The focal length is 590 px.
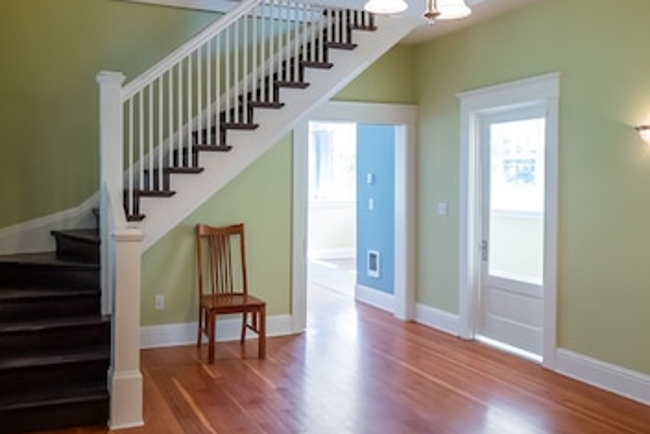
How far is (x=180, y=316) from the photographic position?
4.98 m

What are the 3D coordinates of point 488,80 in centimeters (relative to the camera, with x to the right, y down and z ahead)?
(137, -117, 511)

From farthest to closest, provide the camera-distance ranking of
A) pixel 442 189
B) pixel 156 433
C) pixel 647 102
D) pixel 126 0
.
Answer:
pixel 442 189
pixel 126 0
pixel 647 102
pixel 156 433

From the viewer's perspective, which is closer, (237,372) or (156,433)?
(156,433)

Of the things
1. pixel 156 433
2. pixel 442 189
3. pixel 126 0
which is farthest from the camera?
pixel 442 189

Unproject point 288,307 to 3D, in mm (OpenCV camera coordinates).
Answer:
(-355, 839, 5490)

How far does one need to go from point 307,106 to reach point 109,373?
7.80ft

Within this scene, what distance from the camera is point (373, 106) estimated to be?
5.77 meters

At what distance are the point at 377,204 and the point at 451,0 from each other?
4.30 meters

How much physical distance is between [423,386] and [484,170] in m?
2.08

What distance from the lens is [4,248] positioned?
4.37 m

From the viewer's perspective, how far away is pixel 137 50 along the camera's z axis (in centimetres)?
480

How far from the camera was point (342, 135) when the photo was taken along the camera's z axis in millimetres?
9995

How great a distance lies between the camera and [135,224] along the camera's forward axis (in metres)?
3.95

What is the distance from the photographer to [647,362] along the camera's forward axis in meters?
4.02

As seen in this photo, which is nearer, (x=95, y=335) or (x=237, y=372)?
(x=95, y=335)

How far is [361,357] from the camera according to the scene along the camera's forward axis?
190 inches

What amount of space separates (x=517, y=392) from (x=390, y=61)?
329 centimetres

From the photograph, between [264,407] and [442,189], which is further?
[442,189]

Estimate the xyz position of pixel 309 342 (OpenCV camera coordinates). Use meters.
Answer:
(-0.16, 1.10, 5.21)

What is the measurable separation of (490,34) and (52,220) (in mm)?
3955

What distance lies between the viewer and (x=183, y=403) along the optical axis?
146 inches

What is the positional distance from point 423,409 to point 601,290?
156 centimetres
